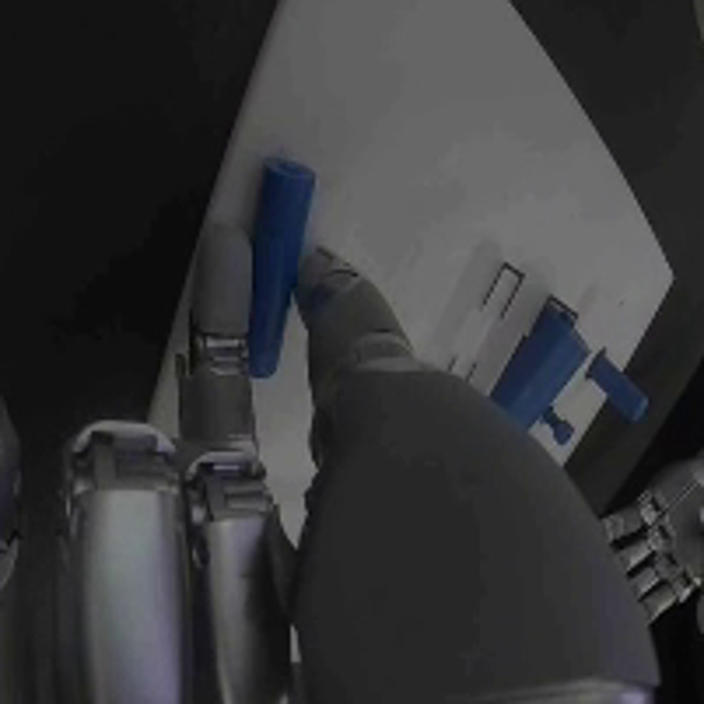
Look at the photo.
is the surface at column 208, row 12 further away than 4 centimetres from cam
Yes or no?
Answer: Yes.
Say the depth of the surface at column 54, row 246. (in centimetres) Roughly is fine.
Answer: 11 centimetres.
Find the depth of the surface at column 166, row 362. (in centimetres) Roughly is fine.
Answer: 14 centimetres.
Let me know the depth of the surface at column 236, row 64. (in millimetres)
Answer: 112 millimetres.
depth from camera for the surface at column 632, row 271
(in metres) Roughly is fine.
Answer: 0.30 metres.
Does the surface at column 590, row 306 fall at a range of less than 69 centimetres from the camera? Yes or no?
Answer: Yes.
